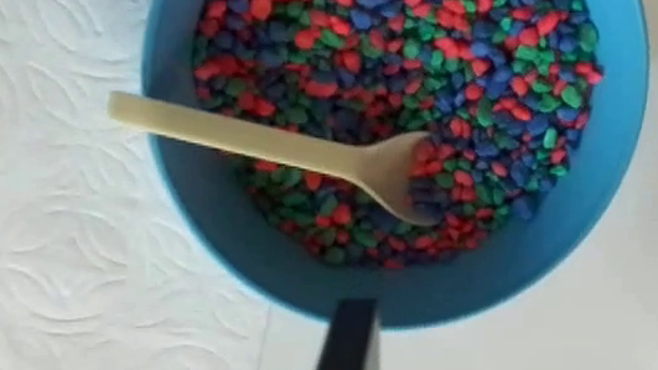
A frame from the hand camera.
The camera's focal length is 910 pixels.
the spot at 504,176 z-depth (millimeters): 351
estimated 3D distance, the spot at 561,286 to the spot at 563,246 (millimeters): 80
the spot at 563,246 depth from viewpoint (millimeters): 335
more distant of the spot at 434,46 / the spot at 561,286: spot at 561,286
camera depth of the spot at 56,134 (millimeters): 355
